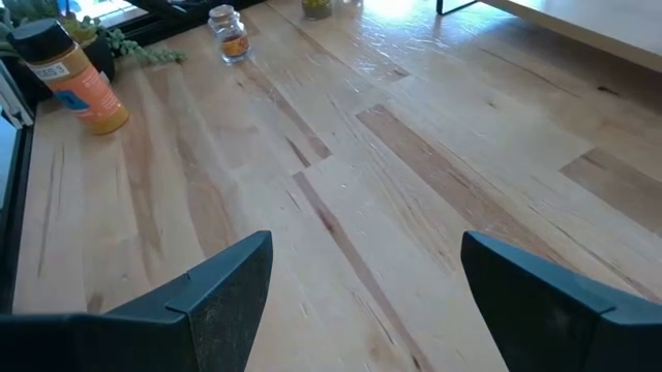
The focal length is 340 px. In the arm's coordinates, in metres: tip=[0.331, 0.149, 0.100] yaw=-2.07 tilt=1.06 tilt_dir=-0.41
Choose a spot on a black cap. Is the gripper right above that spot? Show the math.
Black cap: at (39, 39)
Spot straight below the gripper: (387, 343)
Gap right in the image ~ -0.288 m
Gap up in the image ~ 0.244 m
Image right, in the arm's axes = (cos(yaw), sin(yaw)) = (cos(-2.07), sin(-2.07)) = (-0.479, -0.878)
Image up, in the arm's axes = (-sin(yaw), cos(yaw)) = (0.878, -0.479)
Move = gap right * image right + gap up * image up = -0.288 * (-0.479, -0.878) + 0.244 * (0.878, -0.479) = (0.352, 0.136) m
New position = tip + move = (0.331, 0.149) + (0.352, 0.136) = (0.683, 0.285) m
Distance to move = sqrt(0.352**2 + 0.136**2) = 0.377 m
Lined up (within 0.02 m)? 0.377 >= 0.02, so no
